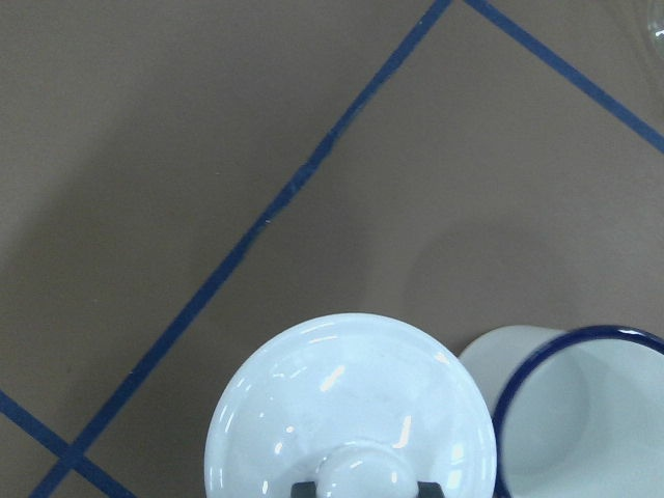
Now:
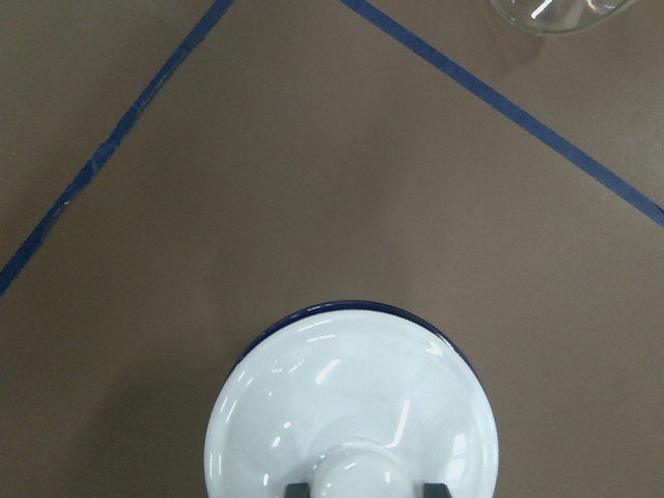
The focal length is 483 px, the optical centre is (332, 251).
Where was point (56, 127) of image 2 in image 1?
[257, 149]
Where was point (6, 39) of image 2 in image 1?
[210, 66]
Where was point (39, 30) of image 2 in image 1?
[242, 58]
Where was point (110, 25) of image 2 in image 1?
[308, 57]
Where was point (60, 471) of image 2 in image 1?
hidden
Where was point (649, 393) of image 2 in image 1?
out of view
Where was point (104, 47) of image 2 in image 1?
[302, 77]
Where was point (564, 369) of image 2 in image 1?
out of view
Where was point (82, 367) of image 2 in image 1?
hidden
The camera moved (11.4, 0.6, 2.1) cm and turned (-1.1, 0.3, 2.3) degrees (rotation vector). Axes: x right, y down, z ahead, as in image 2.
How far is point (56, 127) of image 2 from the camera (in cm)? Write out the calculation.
In image 1: (257, 149)
Lens distortion: small
Corrected for the turn = (257, 149) rotated by (1.1, -0.3, -2.3) degrees = (250, 142)
Parallax in x = 250 − 56 = 194 px
Pixels from centre = 250 − 332 = -82 px
Depth = (focal length × move right − pixels from centre × move ahead) ÷ parallax = (483 × 11.4 − (-82) × 2.1) ÷ 194 = (5506.2 − (-172.2)) ÷ 194 = 5678.4 ÷ 194 = 29.3 cm
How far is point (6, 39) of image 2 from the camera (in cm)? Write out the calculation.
In image 1: (210, 66)
Lens distortion: small
Corrected for the turn = (210, 66) rotated by (1.1, -0.3, -2.3) degrees = (199, 60)
Parallax in x = 199 − 6 = 193 px
Pixels from centre = 199 − 332 = -133 px
Depth = (focal length × move right − pixels from centre × move ahead) ÷ parallax = (483 × 11.4 − (-133) × 2.1) ÷ 193 = (5506.2 − (-279.3)) ÷ 193 = 5785.5 ÷ 193 = 30.0 cm
